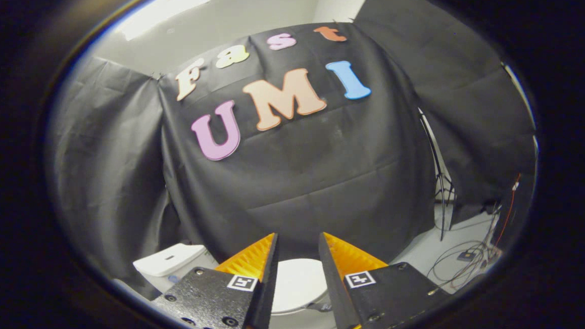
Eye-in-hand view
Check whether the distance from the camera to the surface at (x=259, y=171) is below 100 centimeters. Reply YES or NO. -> YES
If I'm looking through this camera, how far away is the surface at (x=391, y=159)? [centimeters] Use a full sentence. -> From the lens, the surface at (x=391, y=159) is about 61.3 centimeters away.
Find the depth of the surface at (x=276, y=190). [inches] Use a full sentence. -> From where the picture was taken, the surface at (x=276, y=190) is about 26.2 inches away.
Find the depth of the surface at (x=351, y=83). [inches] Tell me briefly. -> The depth of the surface at (x=351, y=83) is 25.9 inches.
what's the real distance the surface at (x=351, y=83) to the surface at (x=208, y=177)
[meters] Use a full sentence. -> A straight line from the surface at (x=351, y=83) to the surface at (x=208, y=177) would be 0.871 meters long.
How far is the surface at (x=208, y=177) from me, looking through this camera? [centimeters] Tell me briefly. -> The surface at (x=208, y=177) sits 71.5 centimeters from the camera.
